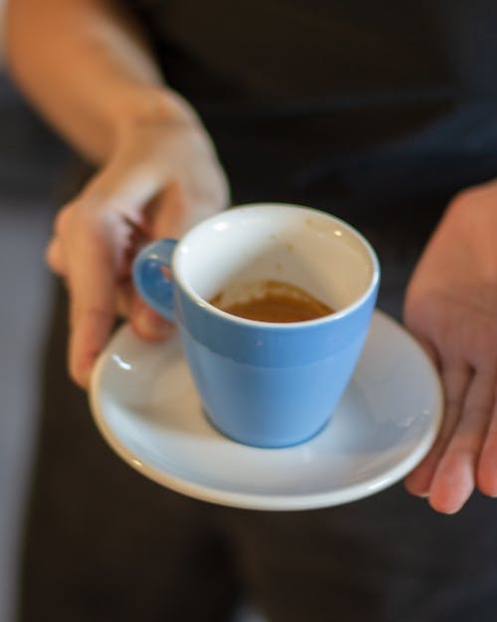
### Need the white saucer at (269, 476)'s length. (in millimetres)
My estimate is 114 mm.

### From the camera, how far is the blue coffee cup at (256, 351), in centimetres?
That's 35.5 cm.

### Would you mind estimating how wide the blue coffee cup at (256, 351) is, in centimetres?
Approximately 6.7 cm.

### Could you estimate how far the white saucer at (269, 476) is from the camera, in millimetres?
Roughly 374 mm from the viewpoint.

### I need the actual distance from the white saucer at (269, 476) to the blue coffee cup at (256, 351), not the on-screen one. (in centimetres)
About 4.5 cm, straight-line.

